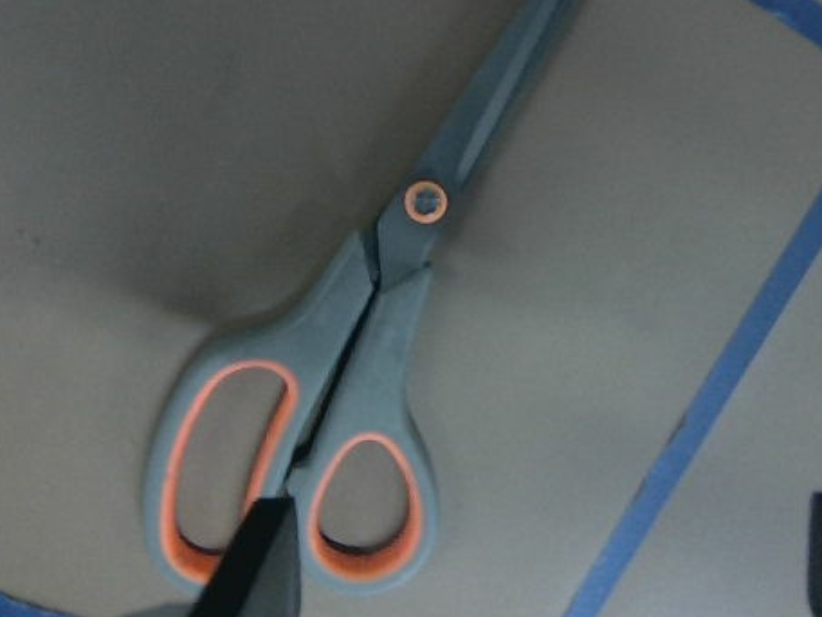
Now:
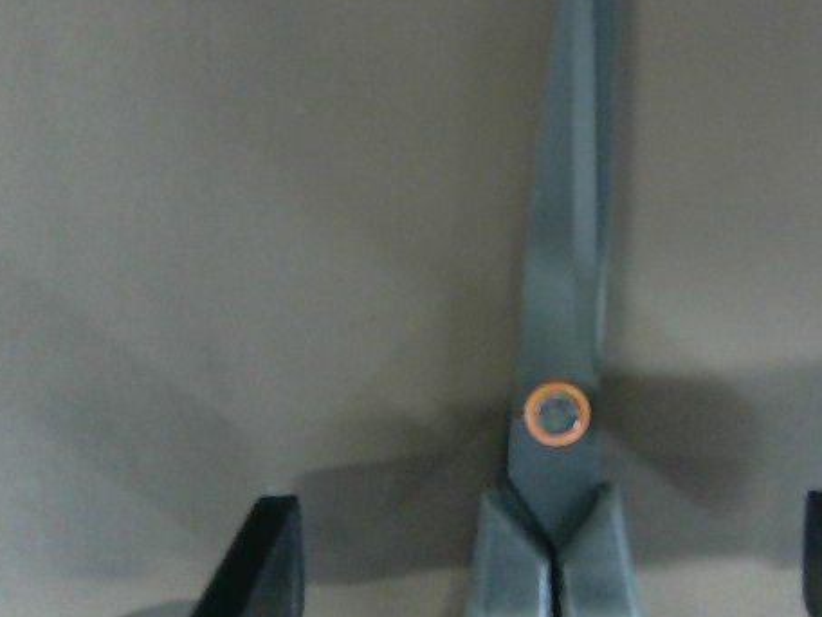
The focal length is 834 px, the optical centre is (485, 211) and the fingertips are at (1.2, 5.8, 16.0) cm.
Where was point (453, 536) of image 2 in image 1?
[324, 244]
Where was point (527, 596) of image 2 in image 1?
[351, 300]
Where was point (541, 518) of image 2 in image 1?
[384, 258]
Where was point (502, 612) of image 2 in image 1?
[332, 301]
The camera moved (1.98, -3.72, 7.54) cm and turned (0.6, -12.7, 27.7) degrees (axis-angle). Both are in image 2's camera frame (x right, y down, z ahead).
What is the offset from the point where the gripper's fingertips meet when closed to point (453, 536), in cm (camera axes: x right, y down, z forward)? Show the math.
Same point in image 1: (324, 244)
Lens distortion: small
Corrected for the turn = (324, 244) rotated by (-0.6, 12.7, -27.7) degrees = (539, 278)
Parallax in y = 278 - 536 = -258 px
Pixels from centre = 278 - 211 = 67 px
Depth = (focal length * move down - pixels from centre * move ahead) / parallax = (834 * (-3.72) - 67 * 7.54) / (-258) = (-3102.48 - 505.18) / (-258) = -3607.66 / (-258) = 14.0 cm
Right of the camera = (x - centre x) * depth / focal length = (453 - 485) * 14.0 / 834 = -0.5 cm
Down from the camera = (y - centre y) * depth / focal length = (536 - 211) * 14.0 / 834 = 5.5 cm
Offset = (right, down, depth) - fingertips = (-0.5, 5.5, 14.0) - (1.2, 5.8, 16.0) = (-1.7, -0.3, -2.0) cm
Would closing now pinch that exact spot? yes
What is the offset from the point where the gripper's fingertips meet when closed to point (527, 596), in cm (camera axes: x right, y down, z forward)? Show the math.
Same point in image 1: (351, 300)
Lens distortion: small
Corrected for the turn = (351, 300) rotated by (-0.6, 12.7, -27.7) degrees = (588, 316)
Parallax in y = 316 - 596 = -280 px
Pixels from centre = 316 - 211 = 105 px
Depth = (focal length * move down - pixels from centre * move ahead) / parallax = (834 * (-3.72) - 105 * 7.54) / (-280) = (-3102.48 - 791.7) / (-280) = -3894.18 / (-280) = 13.9 cm
Right of the camera = (x - centre x) * depth / focal length = (527 - 485) * 13.9 / 834 = 0.7 cm
Down from the camera = (y - centre y) * depth / focal length = (596 - 211) * 13.9 / 834 = 6.4 cm
Offset = (right, down, depth) - fingertips = (0.7, 6.4, 13.9) - (1.2, 5.8, 16.0) = (-0.5, 0.6, -2.1) cm
Would closing now pinch that exact spot? yes
